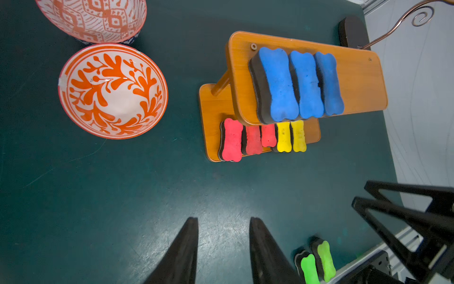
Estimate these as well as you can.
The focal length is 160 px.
<question>Tell me the horizontal and vertical moves to align the end effector with the orange-patterned bowl @ column 112, row 86. Report lengths in cm.</question>
<answer>left: 16.0 cm, up: 4.6 cm</answer>
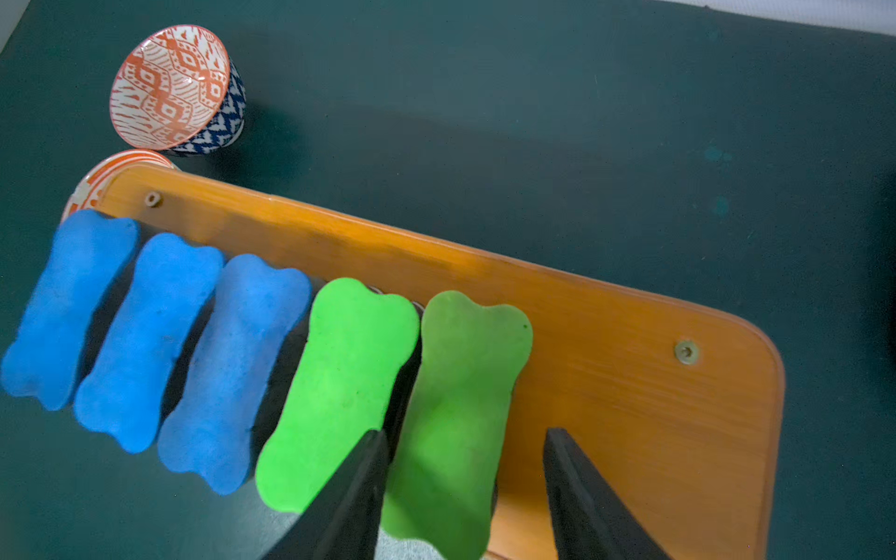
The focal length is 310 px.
<question>Tell me the horizontal and vertical moves to align the end effector with the green eraser @ column 477, row 341. Report lengths in cm.</question>
<answer>right: 0.3 cm, up: 2.8 cm</answer>
